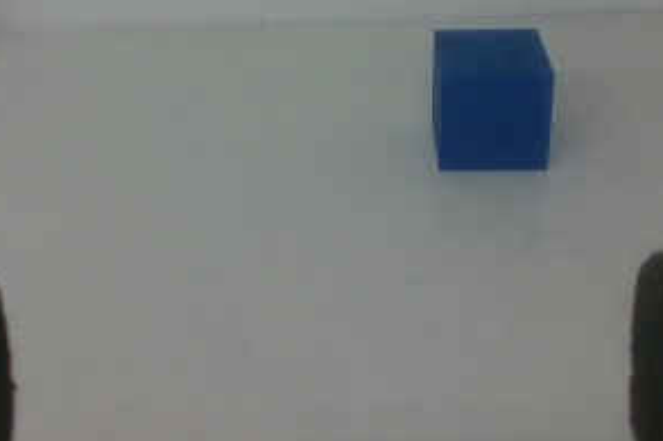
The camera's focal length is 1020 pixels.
What's the minimum gripper opening that fits around the blue cube, in centimeters?
I'd say 5.4 cm.
